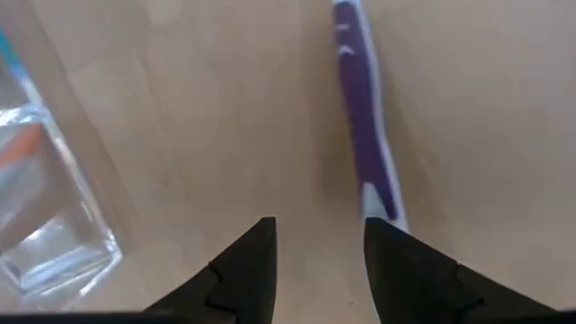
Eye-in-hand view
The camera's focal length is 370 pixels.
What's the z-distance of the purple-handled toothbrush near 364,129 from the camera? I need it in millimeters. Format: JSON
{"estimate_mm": 109}

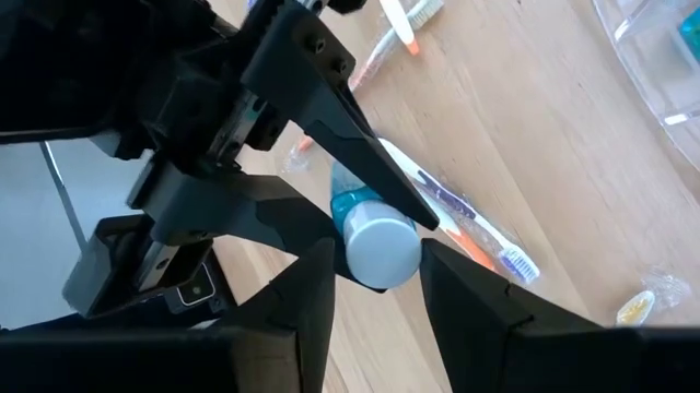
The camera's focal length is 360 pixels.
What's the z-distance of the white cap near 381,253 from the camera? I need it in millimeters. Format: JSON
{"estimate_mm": 107}

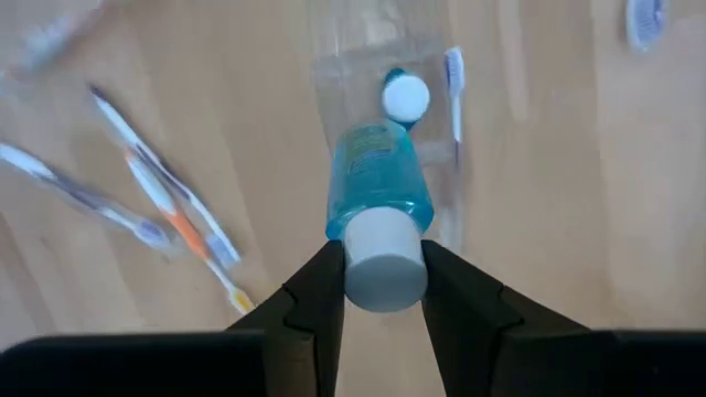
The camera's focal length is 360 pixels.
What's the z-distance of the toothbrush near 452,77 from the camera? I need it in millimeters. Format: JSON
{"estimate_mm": 257}

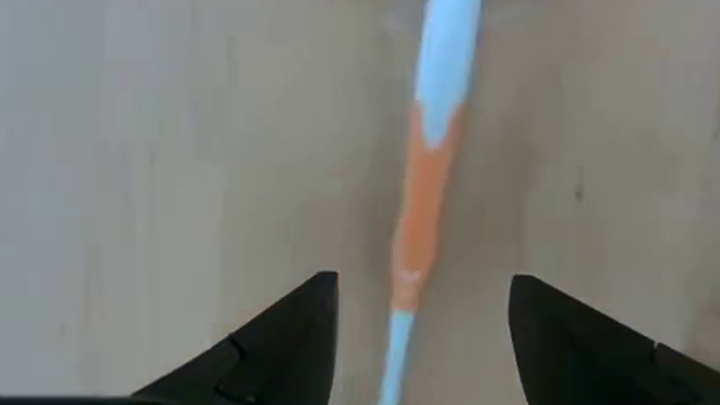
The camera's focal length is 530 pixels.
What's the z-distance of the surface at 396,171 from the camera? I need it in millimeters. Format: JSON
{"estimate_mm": 163}

